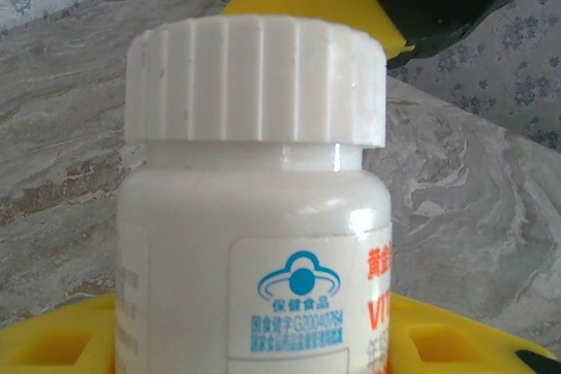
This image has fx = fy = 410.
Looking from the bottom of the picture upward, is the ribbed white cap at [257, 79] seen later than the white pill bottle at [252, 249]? yes
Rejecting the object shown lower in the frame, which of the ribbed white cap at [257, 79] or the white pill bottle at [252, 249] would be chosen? the ribbed white cap
